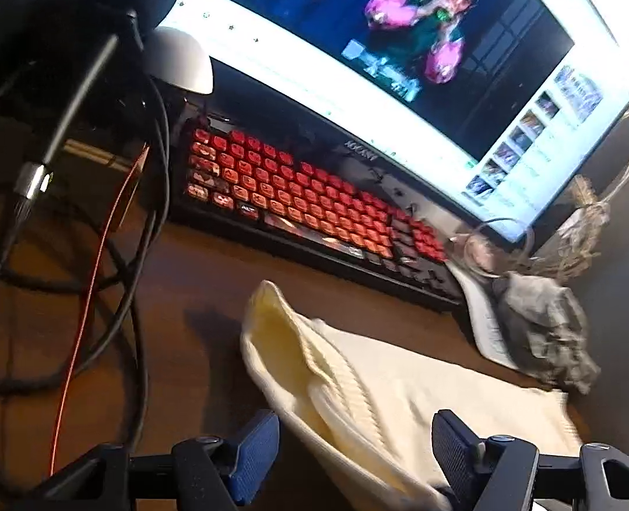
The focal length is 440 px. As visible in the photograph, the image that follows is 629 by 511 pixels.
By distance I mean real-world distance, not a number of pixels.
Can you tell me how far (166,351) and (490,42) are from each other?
45.8cm

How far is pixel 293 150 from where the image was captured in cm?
47.4

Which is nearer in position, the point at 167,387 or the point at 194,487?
the point at 194,487

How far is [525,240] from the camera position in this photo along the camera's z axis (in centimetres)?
59.1

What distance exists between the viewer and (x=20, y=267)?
0.673 ft

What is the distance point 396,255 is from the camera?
0.473m

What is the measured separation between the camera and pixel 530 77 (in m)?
0.463

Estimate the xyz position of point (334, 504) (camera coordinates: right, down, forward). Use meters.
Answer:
(0.008, 0.133, 0.206)

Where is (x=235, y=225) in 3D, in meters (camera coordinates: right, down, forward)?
(-0.066, -0.026, 0.360)

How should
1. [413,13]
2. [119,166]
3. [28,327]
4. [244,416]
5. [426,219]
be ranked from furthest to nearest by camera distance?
[426,219] > [413,13] > [119,166] > [244,416] > [28,327]

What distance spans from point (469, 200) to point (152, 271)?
1.401 ft

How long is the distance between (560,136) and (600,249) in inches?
8.82

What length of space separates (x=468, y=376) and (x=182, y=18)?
1.428 ft

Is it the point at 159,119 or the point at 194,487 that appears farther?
the point at 159,119

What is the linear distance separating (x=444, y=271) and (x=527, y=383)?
0.623 feet

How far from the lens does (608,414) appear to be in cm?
50.5

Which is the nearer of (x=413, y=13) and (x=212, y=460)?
(x=212, y=460)

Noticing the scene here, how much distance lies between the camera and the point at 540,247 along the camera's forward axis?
0.679 m

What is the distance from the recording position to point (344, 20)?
0.392 metres

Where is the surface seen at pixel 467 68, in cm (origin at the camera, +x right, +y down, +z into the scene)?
(16.8, -22.1, 44.5)

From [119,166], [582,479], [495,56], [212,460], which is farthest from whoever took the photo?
[495,56]

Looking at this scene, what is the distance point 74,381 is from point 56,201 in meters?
0.137

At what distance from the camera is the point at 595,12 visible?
41.8 cm
